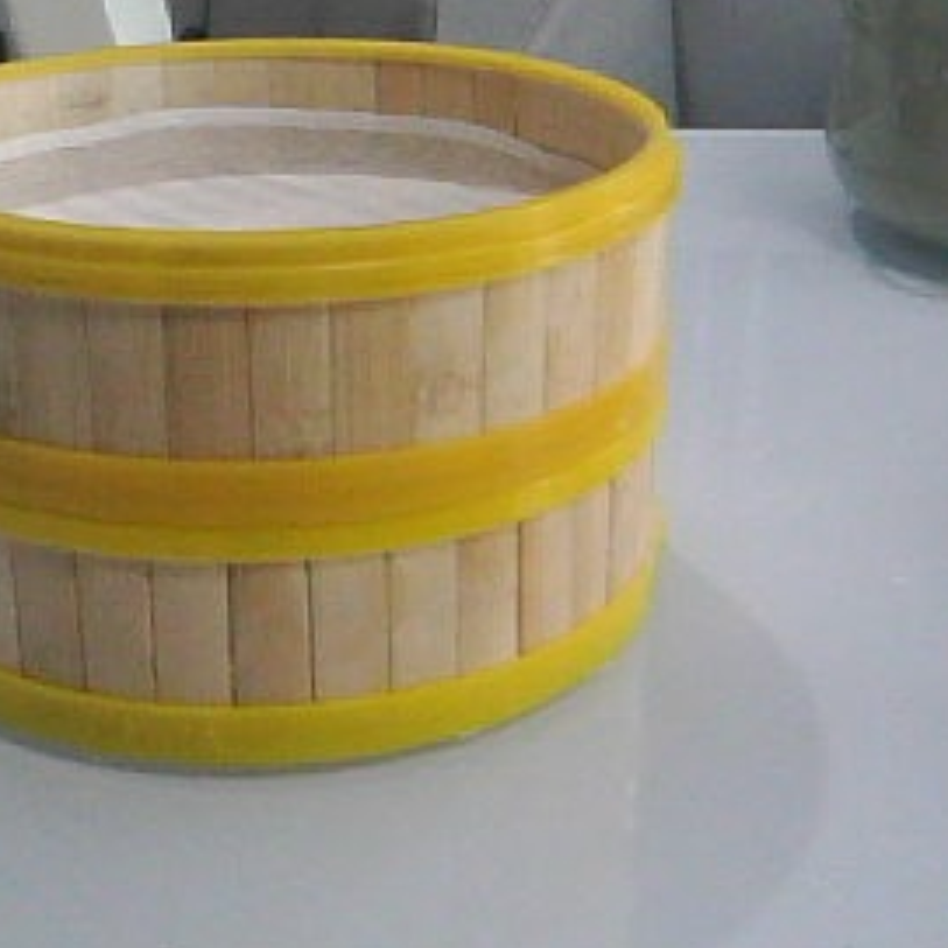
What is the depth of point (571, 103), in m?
0.51
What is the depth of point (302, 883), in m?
0.37
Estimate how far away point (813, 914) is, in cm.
35.9
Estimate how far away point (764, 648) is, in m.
0.46
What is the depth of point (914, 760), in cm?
41.0
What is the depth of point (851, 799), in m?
0.40
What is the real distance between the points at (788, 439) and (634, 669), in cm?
15.9
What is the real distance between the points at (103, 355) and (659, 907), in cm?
16.6
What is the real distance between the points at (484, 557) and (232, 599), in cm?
5.9
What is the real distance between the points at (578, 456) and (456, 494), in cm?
3.8
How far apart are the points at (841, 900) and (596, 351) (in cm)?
13.4
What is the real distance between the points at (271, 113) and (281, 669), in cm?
23.1
